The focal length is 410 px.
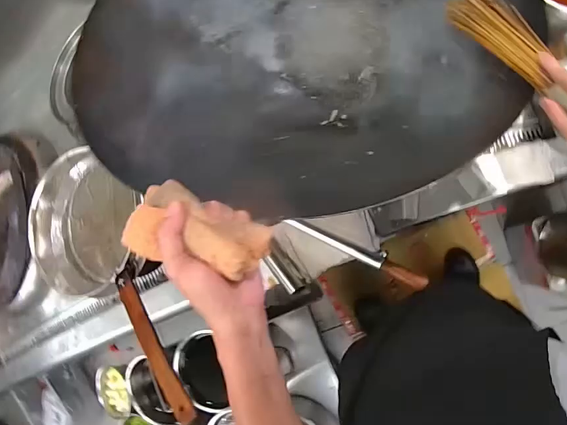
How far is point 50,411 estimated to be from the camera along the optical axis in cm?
164.8

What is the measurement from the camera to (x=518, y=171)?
0.66 meters

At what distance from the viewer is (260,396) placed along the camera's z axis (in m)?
0.36

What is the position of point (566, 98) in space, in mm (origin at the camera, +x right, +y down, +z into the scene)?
(307, -149, 372)

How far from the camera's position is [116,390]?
33.01 inches

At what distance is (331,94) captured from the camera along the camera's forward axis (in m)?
0.69

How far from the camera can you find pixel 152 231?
0.35 metres

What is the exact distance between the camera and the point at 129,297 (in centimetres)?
69.7

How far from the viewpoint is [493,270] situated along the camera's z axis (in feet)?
4.42

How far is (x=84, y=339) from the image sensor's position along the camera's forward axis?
0.94m
